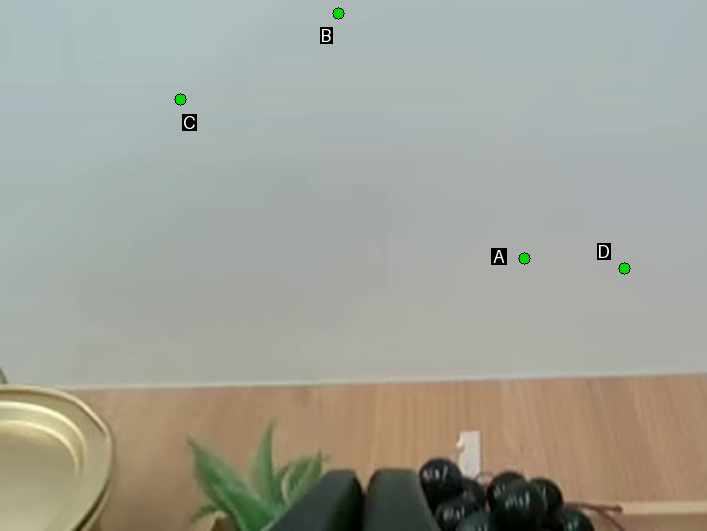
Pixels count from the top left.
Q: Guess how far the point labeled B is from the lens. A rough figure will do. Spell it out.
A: four hundred thirty-six millimetres
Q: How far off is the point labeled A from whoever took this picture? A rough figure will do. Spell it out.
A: four hundred seventy-nine millimetres
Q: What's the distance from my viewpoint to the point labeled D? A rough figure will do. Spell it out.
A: four hundred seventy-two millimetres
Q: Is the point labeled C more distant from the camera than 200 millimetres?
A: yes
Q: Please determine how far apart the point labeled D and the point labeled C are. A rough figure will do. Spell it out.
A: two hundred eighty millimetres
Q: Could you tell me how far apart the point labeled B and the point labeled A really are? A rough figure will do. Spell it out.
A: one hundred seventy-eight millimetres
